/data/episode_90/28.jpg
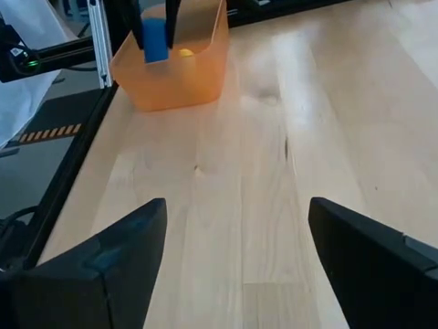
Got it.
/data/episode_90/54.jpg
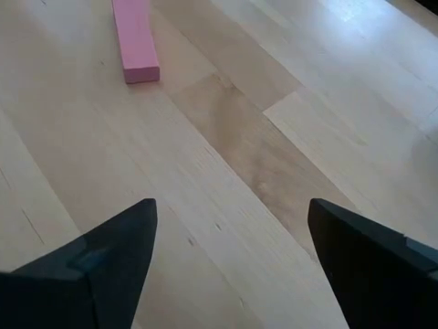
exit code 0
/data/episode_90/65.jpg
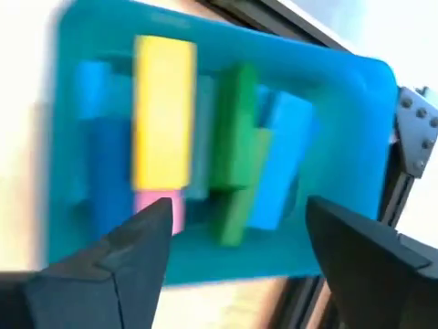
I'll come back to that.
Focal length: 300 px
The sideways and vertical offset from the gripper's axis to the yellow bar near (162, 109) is 3 cm to the left and 3 cm up.
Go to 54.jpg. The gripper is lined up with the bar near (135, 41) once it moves 6 cm to the left and 6 cm up.
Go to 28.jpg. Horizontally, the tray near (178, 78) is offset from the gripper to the left.
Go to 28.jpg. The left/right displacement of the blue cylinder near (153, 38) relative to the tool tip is 7 cm to the left.
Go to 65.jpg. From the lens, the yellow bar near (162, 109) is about 14 cm away.
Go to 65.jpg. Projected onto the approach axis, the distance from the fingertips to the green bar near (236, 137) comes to 7 cm.
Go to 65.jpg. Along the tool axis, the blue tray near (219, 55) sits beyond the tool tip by 7 cm.
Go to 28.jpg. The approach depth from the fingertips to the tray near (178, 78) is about 26 cm.
